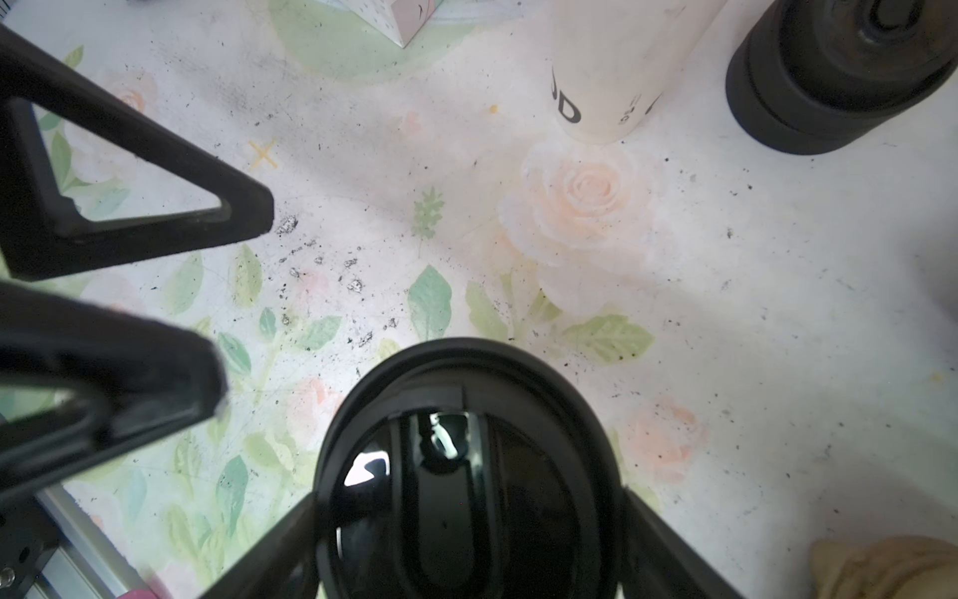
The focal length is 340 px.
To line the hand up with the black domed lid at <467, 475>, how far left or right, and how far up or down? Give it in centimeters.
0.1 to the left and 1.7 up
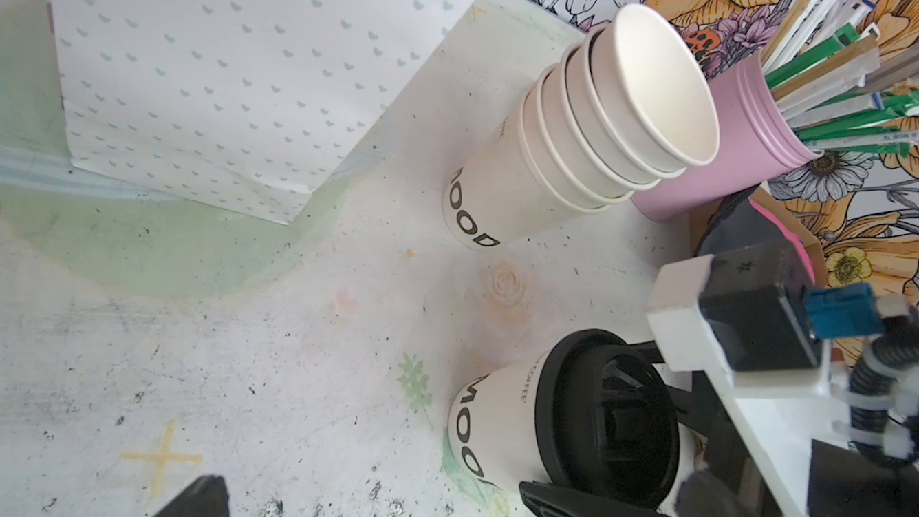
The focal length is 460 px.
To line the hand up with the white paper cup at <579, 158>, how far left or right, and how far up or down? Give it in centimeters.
6.7 to the right and 1.0 up
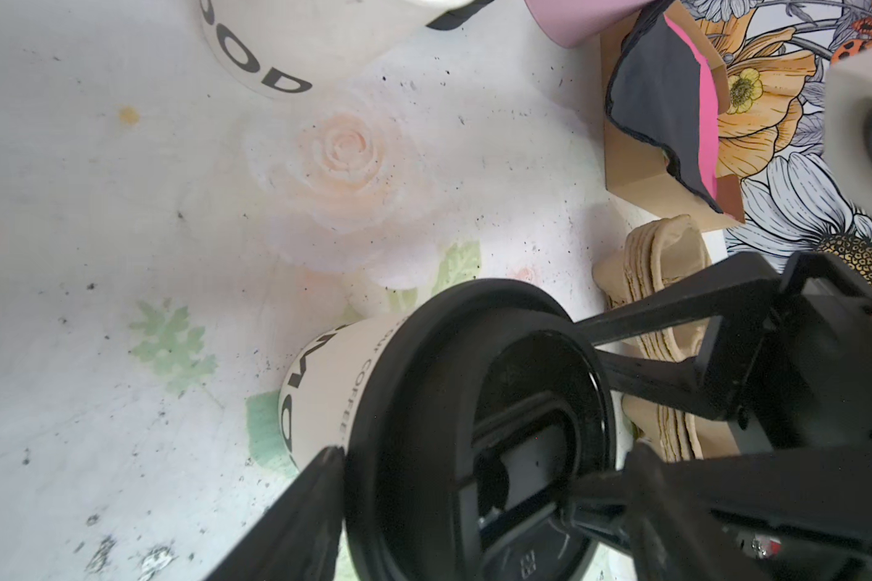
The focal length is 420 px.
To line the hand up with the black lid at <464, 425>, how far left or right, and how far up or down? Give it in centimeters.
0.6 to the left and 1.1 up
